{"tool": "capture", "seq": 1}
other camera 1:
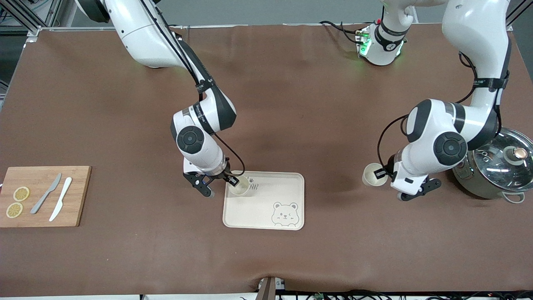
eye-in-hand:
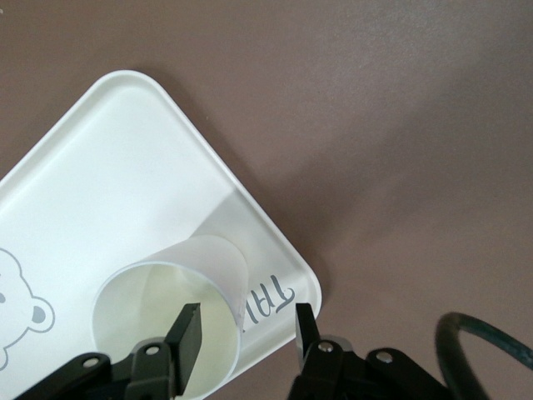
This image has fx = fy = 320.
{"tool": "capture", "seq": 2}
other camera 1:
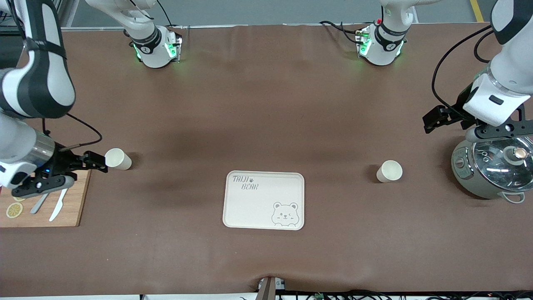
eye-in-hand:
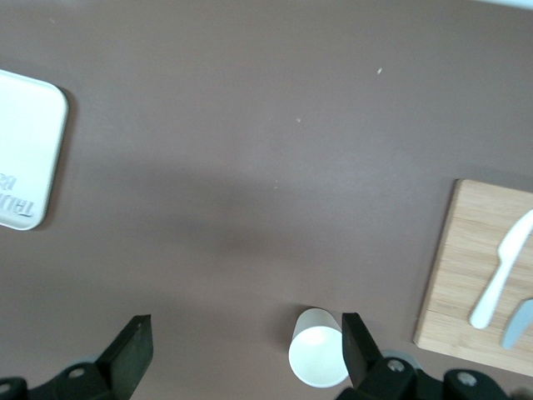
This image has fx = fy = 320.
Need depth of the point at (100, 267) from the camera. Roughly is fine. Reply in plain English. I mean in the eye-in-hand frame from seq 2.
Roughly 0.48 m.
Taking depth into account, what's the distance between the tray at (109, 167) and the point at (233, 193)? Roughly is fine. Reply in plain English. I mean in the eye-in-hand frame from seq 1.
roughly 0.09 m
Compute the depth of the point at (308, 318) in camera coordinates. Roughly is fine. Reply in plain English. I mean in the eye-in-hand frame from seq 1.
Somewhere near 0.14 m.
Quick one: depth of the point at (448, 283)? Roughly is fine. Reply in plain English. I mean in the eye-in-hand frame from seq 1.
That's 0.22 m.
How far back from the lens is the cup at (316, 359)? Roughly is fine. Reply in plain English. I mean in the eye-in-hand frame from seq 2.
About 0.42 m from the camera.
